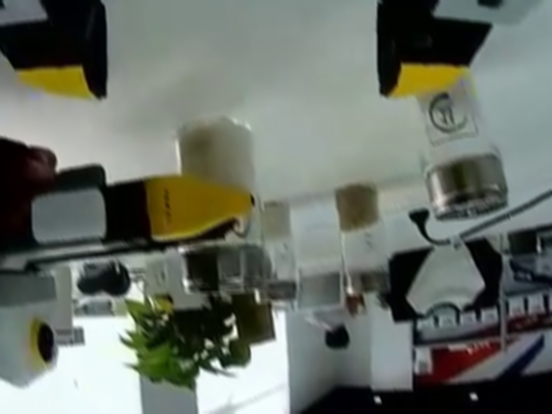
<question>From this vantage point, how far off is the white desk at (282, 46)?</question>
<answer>15.9cm</answer>
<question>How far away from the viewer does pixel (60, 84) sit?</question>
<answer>8.8cm</answer>
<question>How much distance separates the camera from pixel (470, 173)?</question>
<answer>14.2cm</answer>
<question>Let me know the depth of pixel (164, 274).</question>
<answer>85.1cm</answer>
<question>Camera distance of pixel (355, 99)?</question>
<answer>21.4cm</answer>
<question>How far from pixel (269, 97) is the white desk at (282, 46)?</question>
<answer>4.9cm</answer>
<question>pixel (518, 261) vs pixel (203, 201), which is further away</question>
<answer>pixel (518, 261)</answer>
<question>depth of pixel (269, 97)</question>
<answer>20.5cm</answer>
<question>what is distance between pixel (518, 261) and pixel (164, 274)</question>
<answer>479.7cm</answer>
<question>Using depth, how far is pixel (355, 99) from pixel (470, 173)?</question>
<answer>9.8cm</answer>
